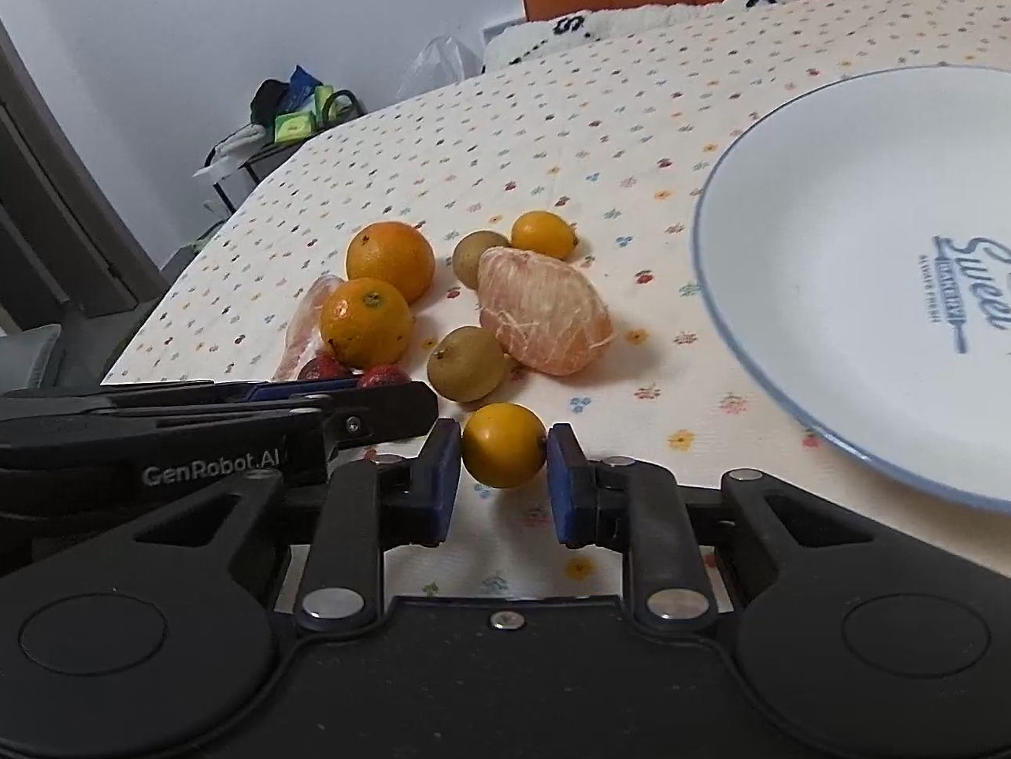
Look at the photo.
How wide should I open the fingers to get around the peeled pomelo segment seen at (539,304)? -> 38 millimetres
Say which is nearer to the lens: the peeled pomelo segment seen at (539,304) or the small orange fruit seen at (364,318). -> The peeled pomelo segment
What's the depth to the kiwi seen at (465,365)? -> 200 millimetres
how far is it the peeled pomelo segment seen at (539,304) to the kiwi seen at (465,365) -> 33 millimetres
